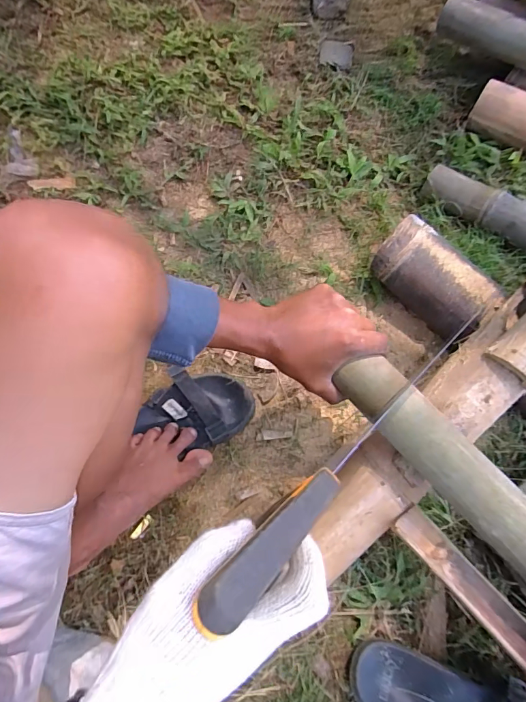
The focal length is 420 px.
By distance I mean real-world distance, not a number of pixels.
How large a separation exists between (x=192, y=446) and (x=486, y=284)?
47.2 centimetres

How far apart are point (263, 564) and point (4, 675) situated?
10.93 inches

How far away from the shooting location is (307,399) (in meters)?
0.646

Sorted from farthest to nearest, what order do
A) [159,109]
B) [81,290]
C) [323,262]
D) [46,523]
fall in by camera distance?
[159,109] > [323,262] > [46,523] > [81,290]

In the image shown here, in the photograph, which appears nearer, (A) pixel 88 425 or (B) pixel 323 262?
(A) pixel 88 425

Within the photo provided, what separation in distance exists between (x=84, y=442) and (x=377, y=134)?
0.767 metres

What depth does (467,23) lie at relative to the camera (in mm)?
719

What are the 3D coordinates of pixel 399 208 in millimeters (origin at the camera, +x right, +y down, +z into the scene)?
(241, -252, 742)

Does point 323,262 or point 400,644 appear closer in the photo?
point 400,644

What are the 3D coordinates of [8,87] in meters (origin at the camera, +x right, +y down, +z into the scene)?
(-0.474, -0.490, 0.784)

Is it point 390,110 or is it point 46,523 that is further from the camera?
point 390,110

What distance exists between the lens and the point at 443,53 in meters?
0.823

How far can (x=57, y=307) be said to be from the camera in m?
0.209

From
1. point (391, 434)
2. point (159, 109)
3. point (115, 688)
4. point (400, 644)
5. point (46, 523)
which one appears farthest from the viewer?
point (159, 109)

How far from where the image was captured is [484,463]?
16.11 inches

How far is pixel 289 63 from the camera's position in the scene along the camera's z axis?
0.825 metres

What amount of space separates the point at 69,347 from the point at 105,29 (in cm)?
89.9

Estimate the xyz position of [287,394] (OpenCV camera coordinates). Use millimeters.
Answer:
(37, 68, 651)

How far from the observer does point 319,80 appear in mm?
813

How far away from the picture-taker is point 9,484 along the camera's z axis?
268mm

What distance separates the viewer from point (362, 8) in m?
0.853

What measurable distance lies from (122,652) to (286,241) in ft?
2.066

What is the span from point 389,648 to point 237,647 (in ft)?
1.319
